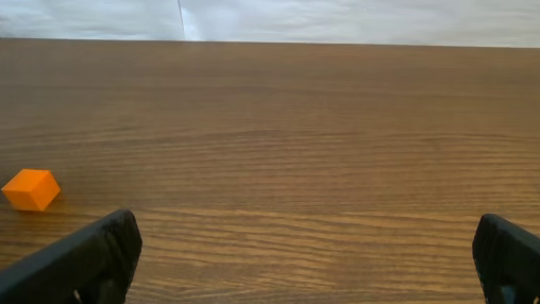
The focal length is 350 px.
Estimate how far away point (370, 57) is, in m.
0.566
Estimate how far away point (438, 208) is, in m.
0.318
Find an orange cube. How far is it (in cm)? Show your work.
Position in the image: (31, 190)
Opposite edges: (17, 175), (47, 205)
Span in pixels = √((47 − 17)² + (205 − 175)²) = 42 px
Real span ≈ 3.7 cm
Distance from the camera = focal length × real span ÷ span in pixels = 350 × 3.7 ÷ 42 = 30.8 cm
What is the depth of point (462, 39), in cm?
60.0
